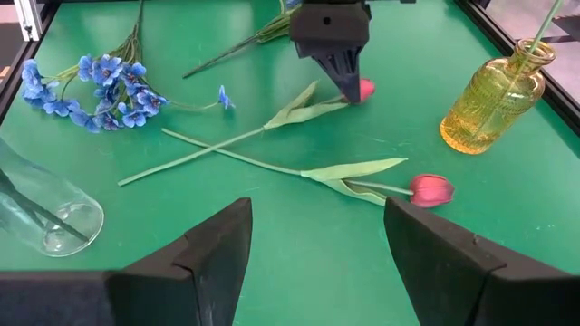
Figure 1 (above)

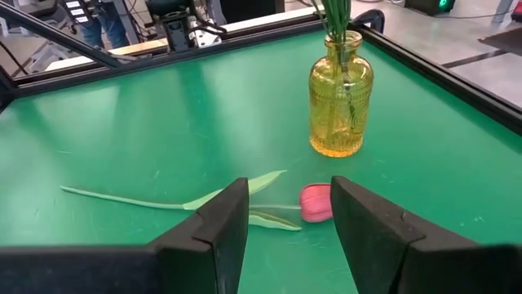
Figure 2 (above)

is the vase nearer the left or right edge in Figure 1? Left.
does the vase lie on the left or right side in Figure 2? Right.
